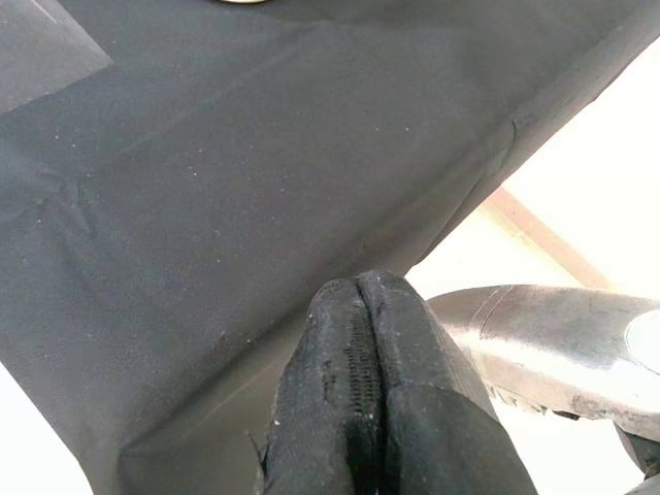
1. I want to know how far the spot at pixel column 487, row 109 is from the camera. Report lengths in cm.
22.7
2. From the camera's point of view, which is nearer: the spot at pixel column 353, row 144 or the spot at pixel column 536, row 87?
spot at pixel column 353, row 144
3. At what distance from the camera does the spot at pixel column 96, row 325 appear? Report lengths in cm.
14.5
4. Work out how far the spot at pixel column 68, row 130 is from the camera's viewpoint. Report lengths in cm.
17.0
